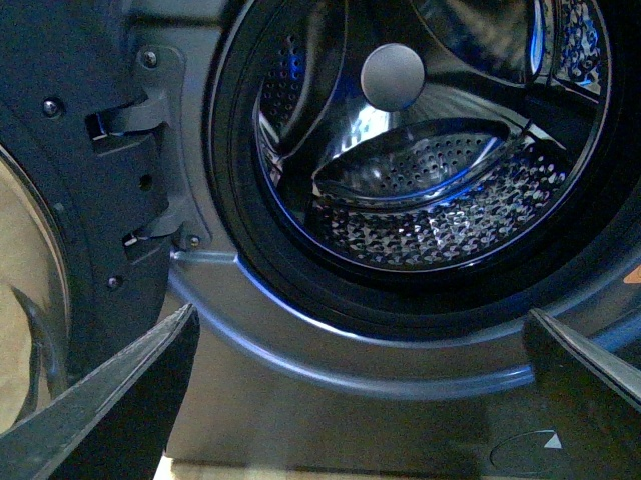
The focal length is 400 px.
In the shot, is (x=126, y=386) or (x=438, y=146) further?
(x=438, y=146)

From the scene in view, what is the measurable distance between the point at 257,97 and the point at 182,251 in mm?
147

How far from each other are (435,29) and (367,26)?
0.112m

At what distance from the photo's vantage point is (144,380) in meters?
0.074

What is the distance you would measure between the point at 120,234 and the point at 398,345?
0.273m

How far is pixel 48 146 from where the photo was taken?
200 millimetres

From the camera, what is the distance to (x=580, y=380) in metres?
0.079

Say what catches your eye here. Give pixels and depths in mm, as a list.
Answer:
- door hinge bracket (131, 169): 252 mm

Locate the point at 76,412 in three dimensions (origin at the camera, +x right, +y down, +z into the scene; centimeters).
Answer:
(-3.9, 2.7, 6.4)

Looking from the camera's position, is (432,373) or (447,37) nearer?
(432,373)

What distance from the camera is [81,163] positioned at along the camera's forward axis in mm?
218

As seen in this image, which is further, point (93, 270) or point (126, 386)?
point (93, 270)

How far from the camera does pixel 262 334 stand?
401mm

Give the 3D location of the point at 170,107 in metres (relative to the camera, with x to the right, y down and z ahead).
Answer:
(-0.103, -0.096, 0.275)

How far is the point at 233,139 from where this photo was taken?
0.973 feet

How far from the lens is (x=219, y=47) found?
0.258 m

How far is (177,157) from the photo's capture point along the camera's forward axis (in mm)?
296

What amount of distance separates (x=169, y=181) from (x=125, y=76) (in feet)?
0.281
